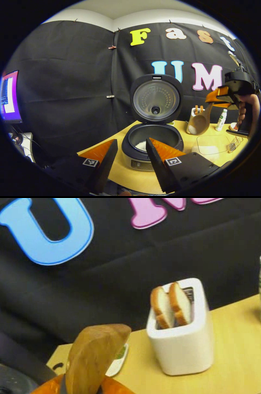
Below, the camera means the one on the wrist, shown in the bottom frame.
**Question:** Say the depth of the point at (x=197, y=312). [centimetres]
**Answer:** 44.3

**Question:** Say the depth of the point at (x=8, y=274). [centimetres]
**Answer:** 71.3

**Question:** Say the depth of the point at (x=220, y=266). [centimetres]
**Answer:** 69.5

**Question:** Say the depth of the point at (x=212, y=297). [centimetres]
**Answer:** 75.6

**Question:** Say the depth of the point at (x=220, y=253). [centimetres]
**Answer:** 67.2

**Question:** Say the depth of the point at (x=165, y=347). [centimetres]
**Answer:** 44.4

